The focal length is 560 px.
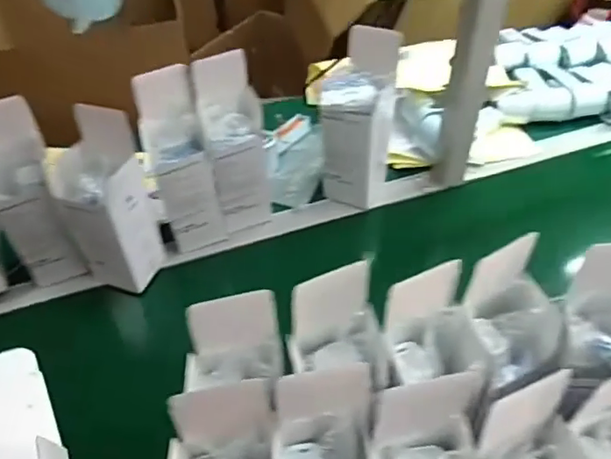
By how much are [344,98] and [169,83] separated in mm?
229

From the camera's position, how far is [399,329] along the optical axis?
475 millimetres

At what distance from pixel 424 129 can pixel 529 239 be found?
46.3cm

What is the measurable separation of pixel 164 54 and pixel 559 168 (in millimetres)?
854

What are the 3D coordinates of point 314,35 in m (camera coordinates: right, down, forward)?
(0.024, -0.556, 1.626)

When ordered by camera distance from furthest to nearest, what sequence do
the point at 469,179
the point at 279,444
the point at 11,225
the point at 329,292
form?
the point at 469,179
the point at 11,225
the point at 329,292
the point at 279,444

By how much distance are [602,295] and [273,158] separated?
52.4 centimetres

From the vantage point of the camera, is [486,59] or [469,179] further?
[469,179]

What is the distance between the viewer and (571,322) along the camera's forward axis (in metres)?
0.48

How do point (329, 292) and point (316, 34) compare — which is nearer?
point (329, 292)

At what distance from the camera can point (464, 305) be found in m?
0.50

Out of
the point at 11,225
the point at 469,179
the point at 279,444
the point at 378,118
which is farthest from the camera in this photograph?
the point at 469,179

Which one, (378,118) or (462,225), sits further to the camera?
(462,225)

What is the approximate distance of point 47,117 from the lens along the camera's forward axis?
3.440 ft

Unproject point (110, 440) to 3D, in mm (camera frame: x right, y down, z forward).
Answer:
(-326, 351, 906)

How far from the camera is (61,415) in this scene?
868 mm

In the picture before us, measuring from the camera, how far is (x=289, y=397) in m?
0.42

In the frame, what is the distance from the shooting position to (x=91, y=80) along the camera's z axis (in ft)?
3.60

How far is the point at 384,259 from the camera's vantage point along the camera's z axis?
1.00 m

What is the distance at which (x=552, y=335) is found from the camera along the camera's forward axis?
1.653 feet

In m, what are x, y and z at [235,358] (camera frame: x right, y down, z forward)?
(-0.059, 0.108, 0.462)

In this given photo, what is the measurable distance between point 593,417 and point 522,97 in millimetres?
649

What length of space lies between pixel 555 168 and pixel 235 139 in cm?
75.8
